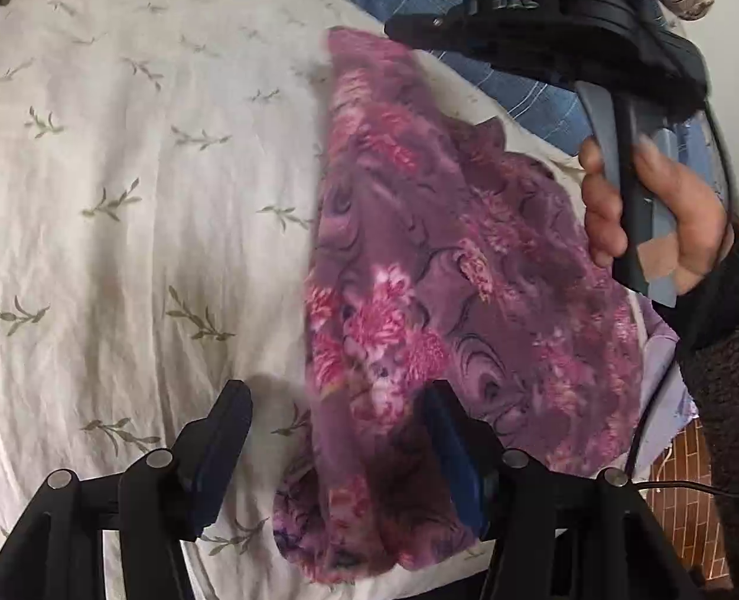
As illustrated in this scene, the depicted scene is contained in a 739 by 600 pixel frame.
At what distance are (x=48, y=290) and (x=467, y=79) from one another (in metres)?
0.477

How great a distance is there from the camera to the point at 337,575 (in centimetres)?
9.6

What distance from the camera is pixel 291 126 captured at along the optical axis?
0.523ft

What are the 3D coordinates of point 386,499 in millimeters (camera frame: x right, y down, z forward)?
(7, 67, 109)

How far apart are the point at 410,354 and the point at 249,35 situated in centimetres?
20.6

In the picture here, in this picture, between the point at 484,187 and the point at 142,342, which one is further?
the point at 484,187

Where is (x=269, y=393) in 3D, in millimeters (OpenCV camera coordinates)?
(-34, 32, 119)

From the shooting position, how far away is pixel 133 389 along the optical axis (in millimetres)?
94

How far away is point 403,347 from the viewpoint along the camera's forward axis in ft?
0.391

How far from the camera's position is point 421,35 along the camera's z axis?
5.63 inches

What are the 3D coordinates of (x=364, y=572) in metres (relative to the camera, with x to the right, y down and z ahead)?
(0.000, 0.091, 0.097)

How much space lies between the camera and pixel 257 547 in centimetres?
10.5

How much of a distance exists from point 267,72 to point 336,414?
17.6 cm

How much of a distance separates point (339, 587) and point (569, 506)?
10.0cm

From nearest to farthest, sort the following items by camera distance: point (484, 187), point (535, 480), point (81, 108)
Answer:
point (535, 480) → point (81, 108) → point (484, 187)

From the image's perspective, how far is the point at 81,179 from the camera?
93mm

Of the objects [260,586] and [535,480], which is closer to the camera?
[535,480]

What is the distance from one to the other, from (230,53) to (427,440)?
20.9 centimetres

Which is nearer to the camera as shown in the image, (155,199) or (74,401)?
(74,401)

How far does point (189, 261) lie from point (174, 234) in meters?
0.012

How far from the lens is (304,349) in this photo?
128mm

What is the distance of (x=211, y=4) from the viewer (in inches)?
6.37

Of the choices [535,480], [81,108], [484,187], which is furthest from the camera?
[484,187]
